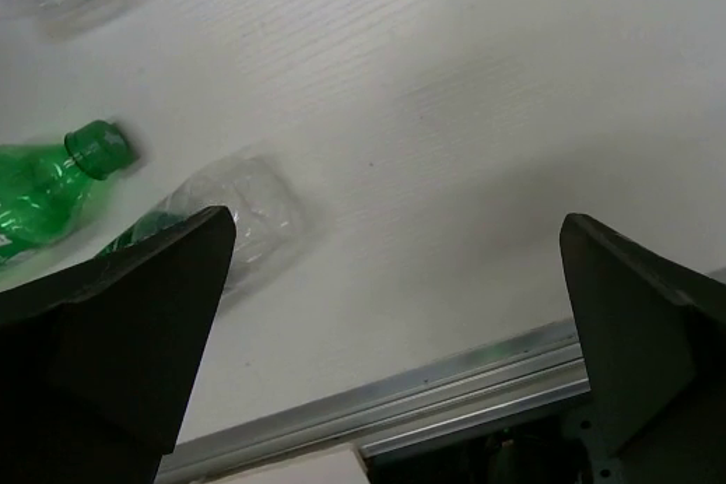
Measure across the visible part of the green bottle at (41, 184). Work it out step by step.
Physical size ≈ 5.5 cm
Edge pixels: (22, 144), (64, 232)
Apparent size = √((64 − 22)² + (232 − 144)²) = 98 px
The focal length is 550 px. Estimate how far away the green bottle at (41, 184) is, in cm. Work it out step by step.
Distance = focal length × physical size ÷ apparent size = 550 × 5.5 ÷ 98 = 30.9 cm
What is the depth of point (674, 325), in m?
0.084
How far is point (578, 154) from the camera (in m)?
0.312
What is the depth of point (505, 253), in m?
0.330
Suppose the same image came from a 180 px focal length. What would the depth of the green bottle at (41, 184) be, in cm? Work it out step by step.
Distance = focal length × physical size ÷ apparent size = 180 × 5.5 ÷ 98 = 10.1 cm
